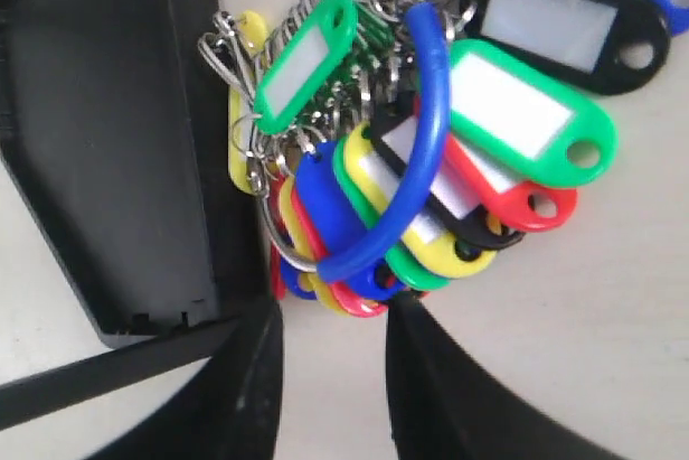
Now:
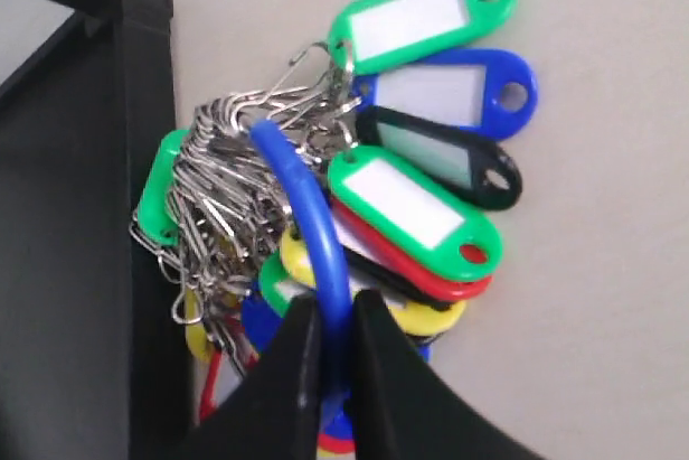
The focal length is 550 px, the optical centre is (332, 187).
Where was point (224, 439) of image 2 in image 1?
on the gripper
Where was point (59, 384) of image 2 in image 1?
[145, 219]
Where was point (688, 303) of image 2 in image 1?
out of view
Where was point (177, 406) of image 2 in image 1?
[252, 223]
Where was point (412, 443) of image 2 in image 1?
on the gripper
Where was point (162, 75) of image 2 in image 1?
out of view
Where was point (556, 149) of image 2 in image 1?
out of view
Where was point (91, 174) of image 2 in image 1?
[141, 23]
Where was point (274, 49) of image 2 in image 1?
out of view
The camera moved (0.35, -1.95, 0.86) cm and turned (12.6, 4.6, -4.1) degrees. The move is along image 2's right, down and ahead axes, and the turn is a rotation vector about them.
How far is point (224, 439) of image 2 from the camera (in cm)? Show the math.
Match in image 1: it moves with the camera, so can't triangulate
Estimated depth ≈ 6.7 cm
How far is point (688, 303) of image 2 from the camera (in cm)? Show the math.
Match in image 1: out of view, so can't triangulate
Estimated depth ≈ 10.6 cm
